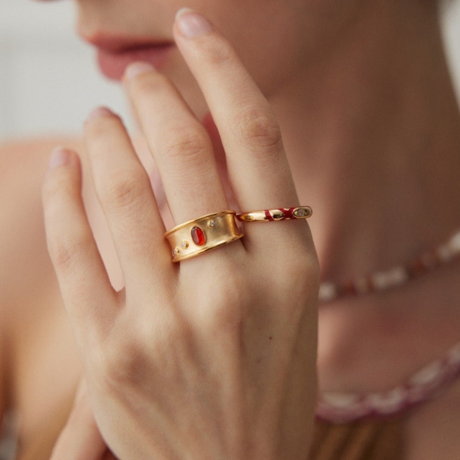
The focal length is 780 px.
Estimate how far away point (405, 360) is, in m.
0.291
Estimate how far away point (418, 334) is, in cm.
29.6
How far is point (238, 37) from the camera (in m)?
0.252
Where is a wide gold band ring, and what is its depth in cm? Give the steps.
Location: (202, 234)
Opposite edges: (171, 246), (236, 223)
Size in the image = sqrt((236 - 171)^2 + (246 - 223)^2) = 69 px
Actual size ≈ 1.9 cm
Depth = focal length * actual size / size in the image = 780 * 1.9 / 69 = 21.5 cm
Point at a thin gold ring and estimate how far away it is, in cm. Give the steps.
Location: (275, 214)
Opposite edges: (236, 218), (311, 211)
Size in the image = sqrt((311 - 236)^2 + (218 - 211)^2) = 75 px
Actual size ≈ 2.1 cm
Depth = focal length * actual size / size in the image = 780 * 2.1 / 75 = 21.8 cm
